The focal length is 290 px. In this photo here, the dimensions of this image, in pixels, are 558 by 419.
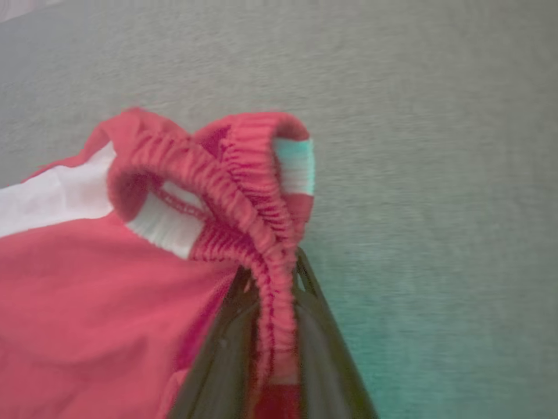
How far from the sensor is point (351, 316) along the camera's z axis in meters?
0.122

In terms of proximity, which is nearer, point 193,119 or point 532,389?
point 532,389

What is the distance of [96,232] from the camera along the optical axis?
0.448ft

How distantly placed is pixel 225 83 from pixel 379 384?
0.176 m

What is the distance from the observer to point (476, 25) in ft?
0.557

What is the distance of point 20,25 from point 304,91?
295 millimetres

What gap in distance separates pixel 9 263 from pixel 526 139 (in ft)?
0.879

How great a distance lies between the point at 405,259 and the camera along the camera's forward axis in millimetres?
127

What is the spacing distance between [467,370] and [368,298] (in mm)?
47

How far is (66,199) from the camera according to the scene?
150mm

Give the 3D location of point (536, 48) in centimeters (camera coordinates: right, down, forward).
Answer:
(13.9, -8.7, 15.9)

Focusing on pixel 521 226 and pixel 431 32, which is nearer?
pixel 521 226

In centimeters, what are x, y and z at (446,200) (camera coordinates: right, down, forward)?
(7.6, -0.4, 13.3)

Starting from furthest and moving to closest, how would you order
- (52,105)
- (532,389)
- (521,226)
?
(52,105) → (521,226) → (532,389)

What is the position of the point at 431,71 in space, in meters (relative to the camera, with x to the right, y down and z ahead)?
(0.082, -0.074, 0.160)

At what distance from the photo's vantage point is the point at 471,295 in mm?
118

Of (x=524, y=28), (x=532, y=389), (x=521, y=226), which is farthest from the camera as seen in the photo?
(x=524, y=28)

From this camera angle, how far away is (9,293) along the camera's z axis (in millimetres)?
137

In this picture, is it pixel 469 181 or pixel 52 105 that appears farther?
pixel 52 105

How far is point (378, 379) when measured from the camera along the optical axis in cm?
11.3

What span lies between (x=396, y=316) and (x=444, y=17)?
0.173 m

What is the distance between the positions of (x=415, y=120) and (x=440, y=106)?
0.016 metres

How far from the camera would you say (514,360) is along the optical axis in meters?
0.109
